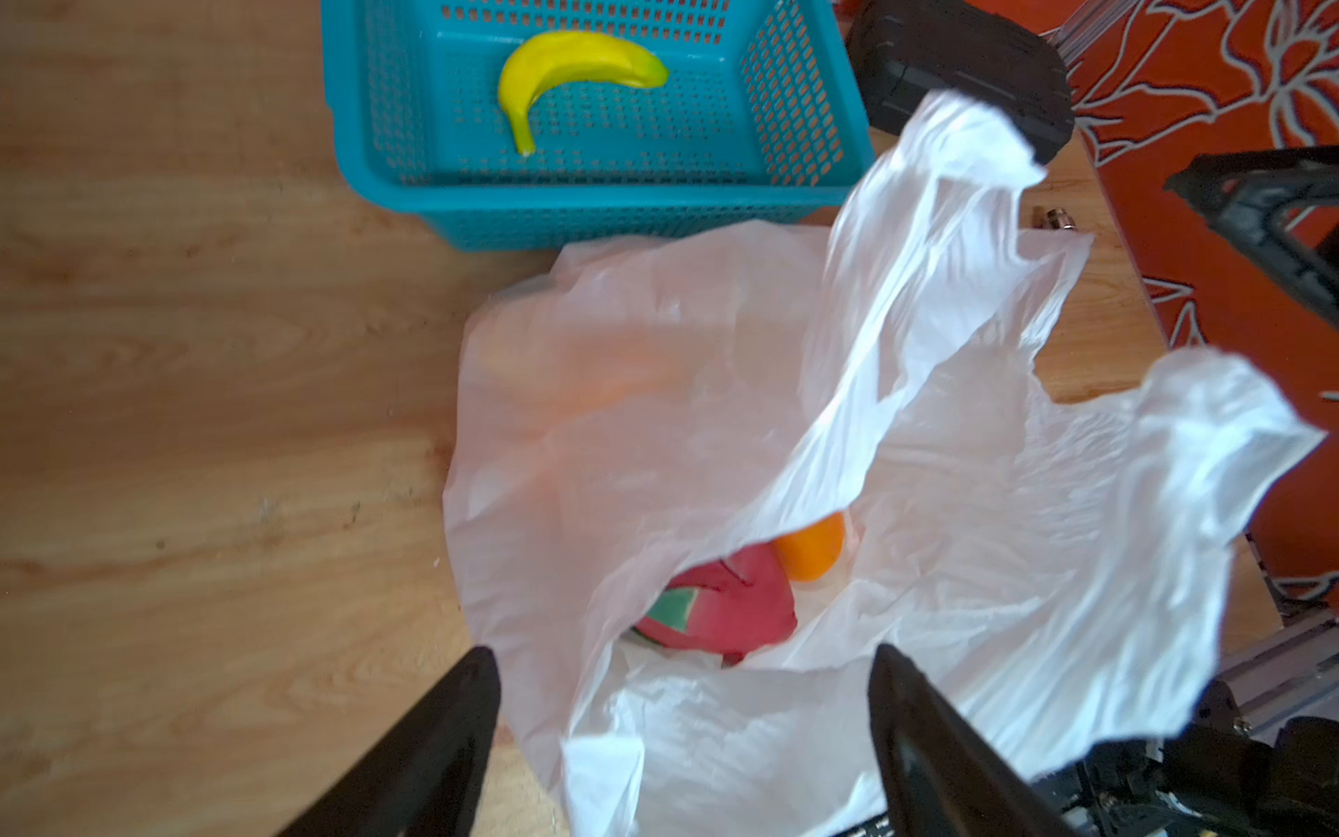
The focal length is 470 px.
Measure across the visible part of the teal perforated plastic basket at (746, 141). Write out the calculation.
True span ≈ 35.0 cm
Opposite edges: (334, 124), (866, 124)
Span in the image = 866 − 334 = 532 px
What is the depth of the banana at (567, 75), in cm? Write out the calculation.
True span ≈ 12.7 cm
Opposite edges: (503, 110), (632, 42)
Span in the image = √((632 − 503)² + (110 − 42)²) = 146 px
Distance = focal length × true span ÷ span in the image = 470 × 12.7 ÷ 146 = 40.9 cm
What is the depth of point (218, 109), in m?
0.34
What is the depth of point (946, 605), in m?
0.24
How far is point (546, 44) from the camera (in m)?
0.38
